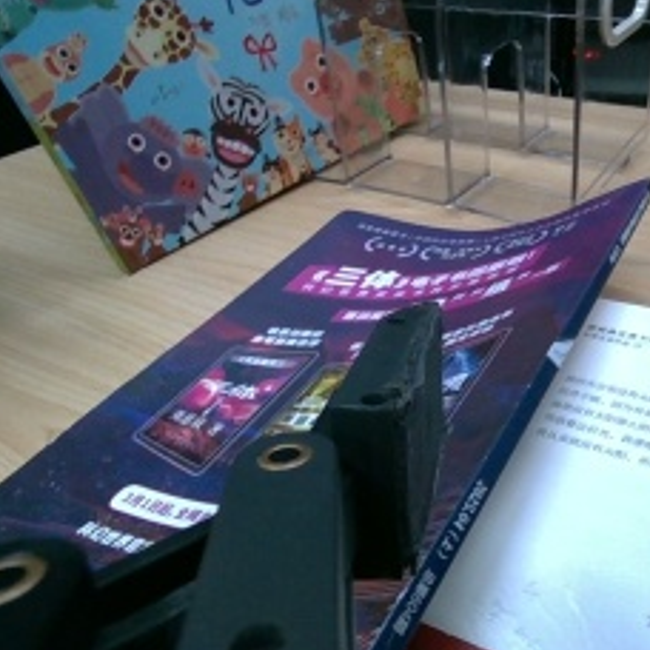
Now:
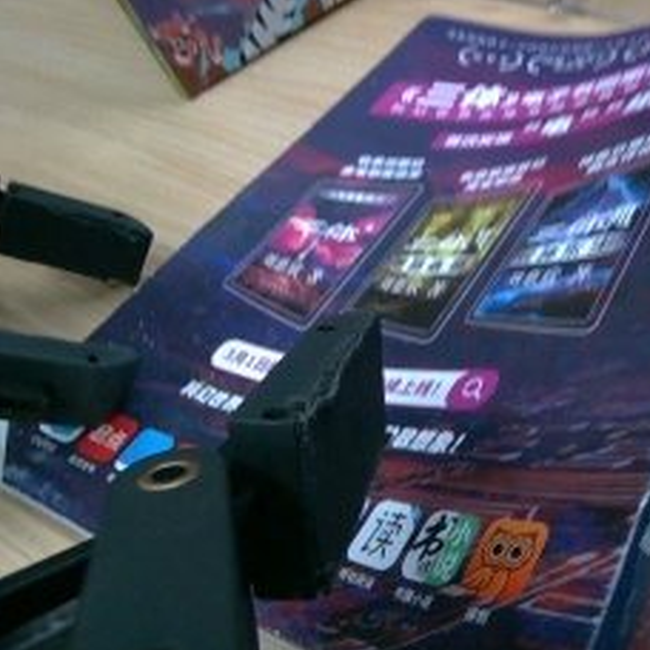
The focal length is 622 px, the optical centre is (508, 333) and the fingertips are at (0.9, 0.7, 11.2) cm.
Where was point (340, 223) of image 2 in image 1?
[244, 384]
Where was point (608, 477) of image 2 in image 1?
[380, 583]
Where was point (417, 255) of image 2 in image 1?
[303, 412]
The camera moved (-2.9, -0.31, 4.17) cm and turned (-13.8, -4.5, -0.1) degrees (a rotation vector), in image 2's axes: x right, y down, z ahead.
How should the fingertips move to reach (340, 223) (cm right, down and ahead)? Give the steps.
In image 1: (244, 384)
Lens distortion: small
With the camera's turn undone = (244, 384) rotated by (13.8, 4.5, 0.1) degrees = (298, 233)
Parallax in x = 298 - 340 = -42 px
Pixels from centre = 298 - 508 = -210 px
Depth = (focal length × move right - pixels from centre × move ahead) / parallax = (622 × (-2.9) - (-210) × 4.17) / (-42) = (-1803.8 - (-875.7)) / (-42) = -928.1 / (-42) = 22.1 cm
Right of the camera = (x - centre x) × depth / focal length = (340 - 508) × 22.1 / 622 = -6.0 cm
Down from the camera = (y - centre y) × depth / focal length = (223 - 333) × 22.1 / 622 = -3.9 cm
Offset = (right, down, depth) - fingertips = (-6.0, -3.9, 22.1) - (0.9, 0.7, 11.2) = (-6.9, -4.6, 10.9) cm
Between the fingers? no
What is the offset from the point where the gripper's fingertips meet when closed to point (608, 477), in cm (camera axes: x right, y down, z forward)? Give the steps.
In image 1: (380, 583)
Lens distortion: small
With the camera's turn undone = (380, 583) rotated by (13.8, 4.5, 0.1) degrees = (436, 419)
Parallax in x = 436 - 608 = -172 px
Pixels from centre = 436 - 508 = -72 px
Depth = (focal length × move right - pixels from centre × move ahead) / parallax = (622 × (-2.9) - (-72) × 4.17) / (-172) = (-1803.8 - (-300.24)) / (-172) = -1503.56 / (-172) = 8.7 cm
Right of the camera = (x - centre x) × depth / focal length = (608 - 508) × 8.7 / 622 = 1.4 cm
Down from the camera = (y - centre y) × depth / focal length = (477 - 333) × 8.7 / 622 = 2.0 cm
Offset = (right, down, depth) - fingertips = (1.4, 2.0, 8.7) - (0.9, 0.7, 11.2) = (0.5, 1.3, -2.5) cm
Between the fingers? maybe
